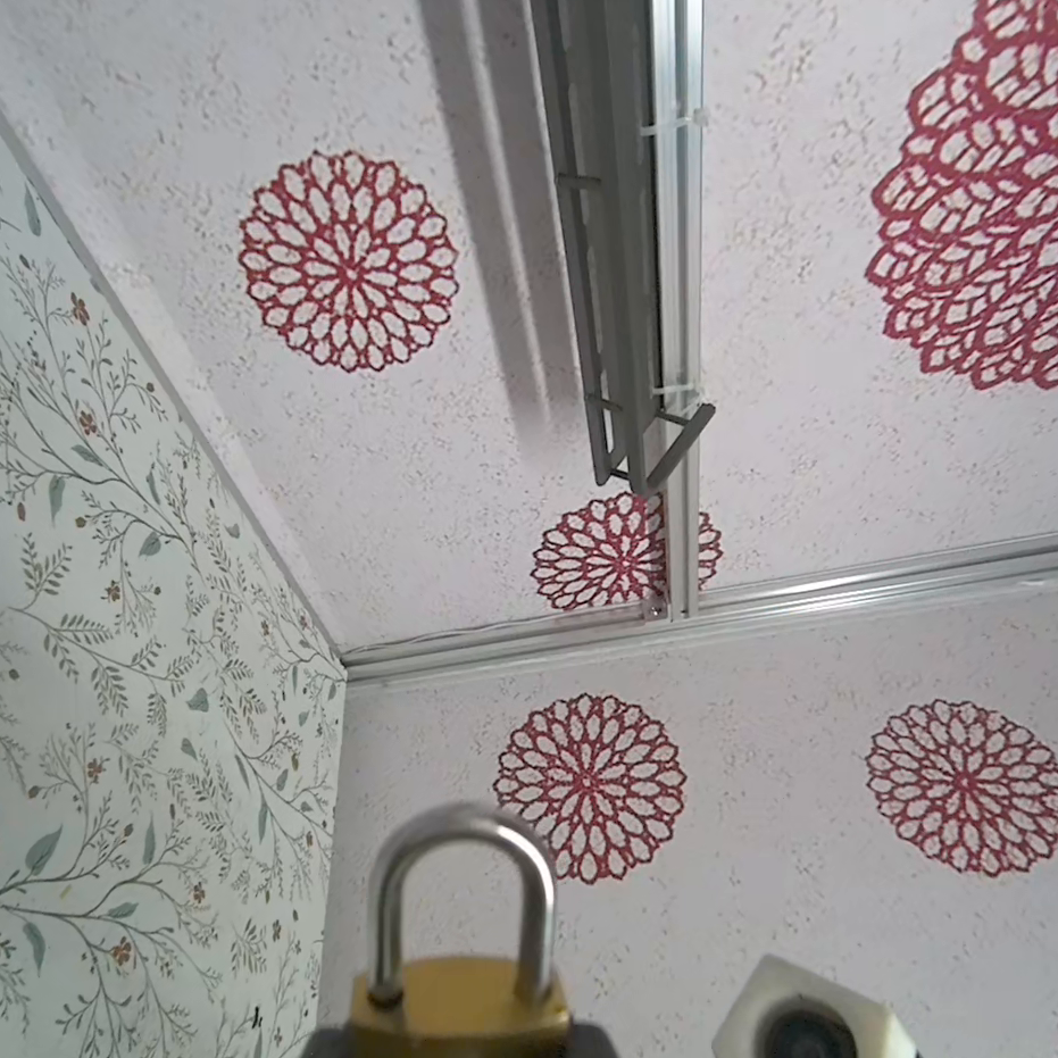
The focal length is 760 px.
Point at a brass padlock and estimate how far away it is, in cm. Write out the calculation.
Pixel: (464, 1025)
Opposite edges: (353, 1006), (563, 996)
Size in the image = sqrt((563 - 353)^2 + (1006 - 996)^2) = 210 px
Actual size ≈ 2.4 cm
Depth = focal length * actual size / size in the image = 760 * 2.4 / 210 = 8.7 cm
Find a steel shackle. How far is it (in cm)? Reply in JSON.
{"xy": [464, 822], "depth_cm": 8.3}
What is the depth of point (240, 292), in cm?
61.5
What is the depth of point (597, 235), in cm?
46.8
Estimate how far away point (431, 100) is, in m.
0.51
